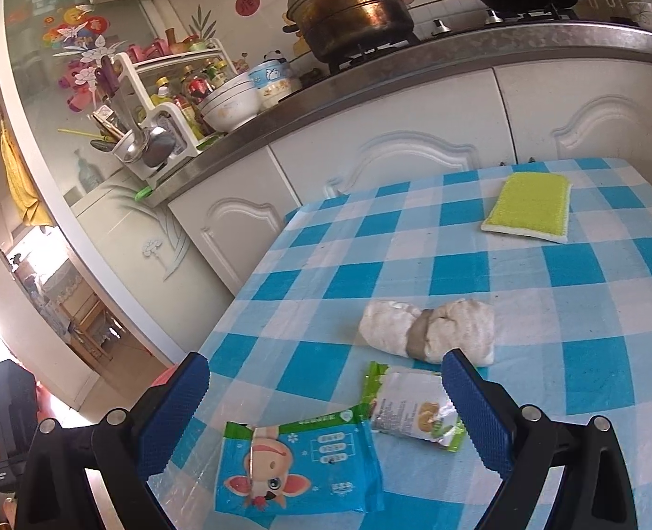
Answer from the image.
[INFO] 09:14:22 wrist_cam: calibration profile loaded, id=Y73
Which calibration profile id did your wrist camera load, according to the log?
The log says the calibration profile id is Y73.
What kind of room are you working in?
I'm in a kitchen, with cabinets and a stove behind the table.
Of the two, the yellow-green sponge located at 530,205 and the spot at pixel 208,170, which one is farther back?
The spot at pixel 208,170
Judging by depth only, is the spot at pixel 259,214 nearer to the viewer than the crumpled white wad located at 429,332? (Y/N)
N
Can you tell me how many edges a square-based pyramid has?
Eight edges
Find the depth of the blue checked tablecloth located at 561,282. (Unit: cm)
About 18.3 cm
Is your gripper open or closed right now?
It's open
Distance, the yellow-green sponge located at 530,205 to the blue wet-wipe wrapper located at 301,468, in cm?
About 32.1 cm
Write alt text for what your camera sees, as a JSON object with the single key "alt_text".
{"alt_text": "An open gripper over a checked tablecloth holding two packets, a rolled white cloth and a yellow-green sponge, with white cabinets behind."}
